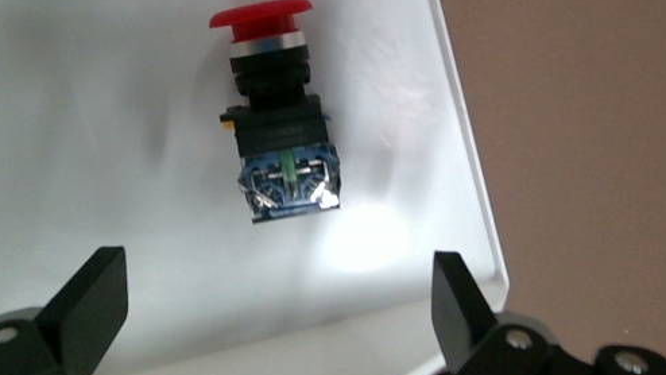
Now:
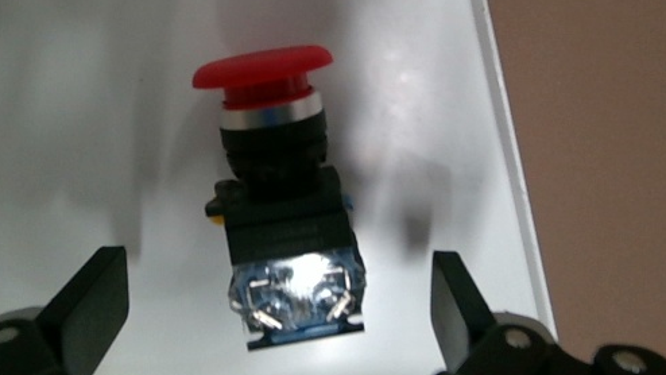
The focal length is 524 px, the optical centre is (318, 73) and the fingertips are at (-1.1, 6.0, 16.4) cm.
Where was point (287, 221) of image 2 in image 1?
[280, 124]
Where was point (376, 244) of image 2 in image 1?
[353, 168]
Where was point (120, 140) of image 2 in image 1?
[154, 76]
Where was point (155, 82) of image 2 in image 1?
[181, 34]
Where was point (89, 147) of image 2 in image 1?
[131, 81]
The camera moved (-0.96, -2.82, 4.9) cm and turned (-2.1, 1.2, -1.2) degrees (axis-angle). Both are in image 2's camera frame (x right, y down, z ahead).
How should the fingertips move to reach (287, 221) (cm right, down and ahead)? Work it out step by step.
In image 1: (280, 124)
Lens distortion: small
Corrected for the turn = (280, 124) rotated by (2.1, -1.2, 1.2) degrees = (268, 104)
Disparity in y = 104 − 221 = -117 px
Pixels from centre = 104 − 73 = 31 px
Depth = (focal length × move down − pixels from centre × move ahead) / disparity = (524 × (-2.82) − 31 × 4.9) / (-117) = (-1477.68 − 151.9) / (-117) = -1629.58 / (-117) = 13.9 cm
Right of the camera = (x − centre x) × depth / focal length = (287 − 318) × 13.9 / 524 = -0.8 cm
Down from the camera = (y − centre y) × depth / focal length = (221 − 73) × 13.9 / 524 = 3.9 cm
Offset = (right, down, depth) − fingertips = (-0.8, 3.9, 13.9) − (-1.1, 6.0, 16.4) = (0.3, -2.1, -2.5) cm
Between the fingers? no
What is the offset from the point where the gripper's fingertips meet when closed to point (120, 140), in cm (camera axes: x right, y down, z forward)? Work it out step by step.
In image 1: (154, 76)
Lens distortion: small
Corrected for the turn = (154, 76) rotated by (2.1, -1.2, 1.2) degrees = (142, 53)
Disparity in y = 53 − 140 = -87 px
Pixels from centre = 53 − 73 = -20 px
Depth = (focal length × move down − pixels from centre × move ahead) / disparity = (524 × (-2.82) − (-20) × 4.9) / (-87) = (-1477.68 − (-98)) / (-87) = -1379.68 / (-87) = 15.9 cm
Right of the camera = (x − centre x) × depth / focal length = (120 − 318) × 15.9 / 524 = -6.0 cm
Down from the camera = (y − centre y) × depth / focal length = (140 − 73) × 15.9 / 524 = 2.0 cm
Offset = (right, down, depth) − fingertips = (-6.0, 2.0, 15.9) − (-1.1, 6.0, 16.4) = (-4.9, -4.0, -0.5) cm
Between the fingers? no
